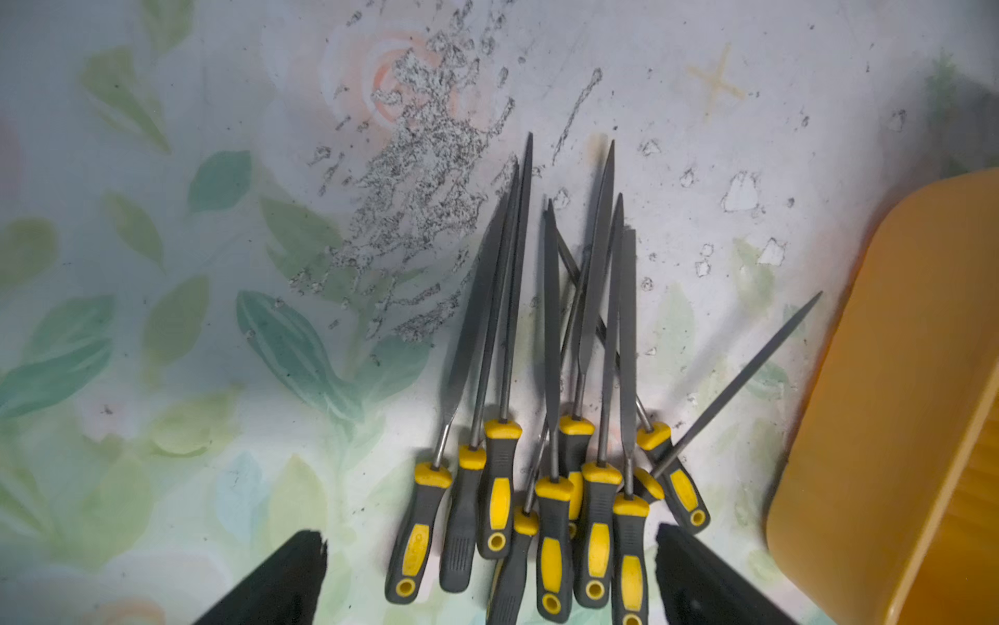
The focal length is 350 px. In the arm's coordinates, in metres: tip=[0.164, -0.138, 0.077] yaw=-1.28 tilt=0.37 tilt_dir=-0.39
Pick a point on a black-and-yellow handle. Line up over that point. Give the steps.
Black-and-yellow handle: at (501, 433)
Where the gripper would land: (456, 420)
Error right in the image: about 0.018 m
Error up in the image: about -0.004 m
Image right, in the arm's axes = (cos(yaw), sin(yaw)) = (cos(-1.28), sin(-1.28)) = (0.287, -0.958)
Image up, in the arm's axes = (-sin(yaw), cos(yaw)) = (0.958, 0.287)
Move = error right * image right + error up * image up = 0.018 * (0.287, -0.958) + (-0.004) * (0.958, 0.287) = (0.001, -0.018) m
Target = tip + move = (0.164, -0.138) + (0.001, -0.018) = (0.165, -0.156) m
Distance to move = sqrt(0.001^2 + (-0.018)^2) = 0.018 m
Lined up before the move (within 0.02 m)? 0.018 < 0.02, so yes
